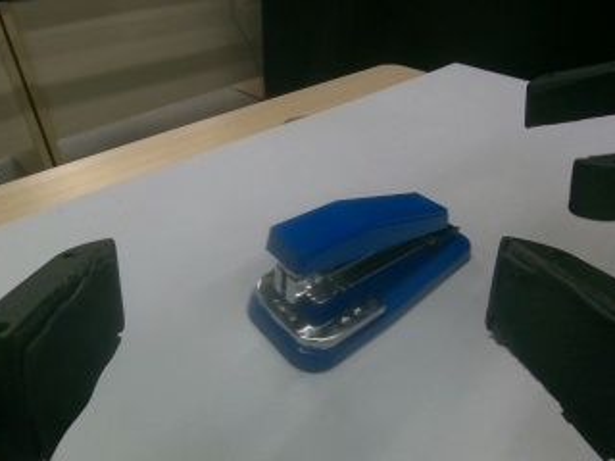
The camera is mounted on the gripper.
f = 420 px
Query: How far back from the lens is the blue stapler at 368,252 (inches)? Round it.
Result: 8 in
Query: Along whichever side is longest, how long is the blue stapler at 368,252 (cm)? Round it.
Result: 11 cm
